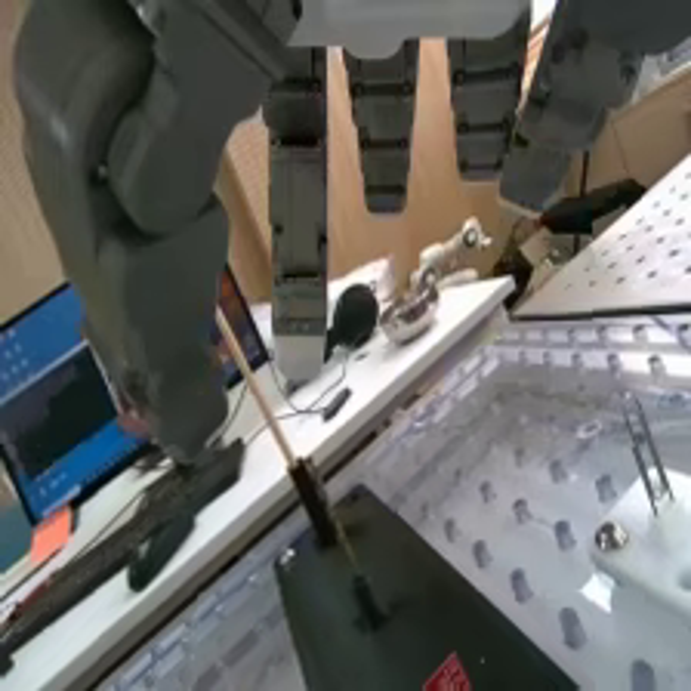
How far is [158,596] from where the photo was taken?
1.792ft

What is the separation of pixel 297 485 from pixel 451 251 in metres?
2.594

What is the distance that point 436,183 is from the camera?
2.905 metres

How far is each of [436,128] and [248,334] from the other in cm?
243.6

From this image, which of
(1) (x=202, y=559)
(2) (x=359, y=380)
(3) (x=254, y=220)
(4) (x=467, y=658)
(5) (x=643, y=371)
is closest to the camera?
(4) (x=467, y=658)

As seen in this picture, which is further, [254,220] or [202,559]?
[254,220]

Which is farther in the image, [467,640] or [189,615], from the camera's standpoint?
[189,615]

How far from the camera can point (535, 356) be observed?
0.982 ft

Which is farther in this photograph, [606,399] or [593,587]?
[606,399]

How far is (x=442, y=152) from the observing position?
2.935 m

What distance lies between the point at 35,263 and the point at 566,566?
2.788 meters

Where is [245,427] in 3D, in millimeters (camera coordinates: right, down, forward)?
(-236, 142, 952)

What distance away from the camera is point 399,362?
2.307ft

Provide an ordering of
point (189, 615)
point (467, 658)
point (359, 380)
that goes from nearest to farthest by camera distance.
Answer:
point (467, 658) → point (189, 615) → point (359, 380)

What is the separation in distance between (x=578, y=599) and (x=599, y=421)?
87 mm

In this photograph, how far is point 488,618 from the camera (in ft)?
0.479

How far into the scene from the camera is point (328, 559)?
231 mm

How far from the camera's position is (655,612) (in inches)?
4.92

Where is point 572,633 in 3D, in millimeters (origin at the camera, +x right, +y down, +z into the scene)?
(72, 70, 135)

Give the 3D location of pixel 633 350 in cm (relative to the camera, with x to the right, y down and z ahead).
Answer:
(16.0, 0.3, 23.6)

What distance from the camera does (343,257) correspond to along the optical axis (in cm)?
260.6

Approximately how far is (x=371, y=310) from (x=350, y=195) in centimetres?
181.3

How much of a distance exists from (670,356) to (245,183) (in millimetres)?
2456
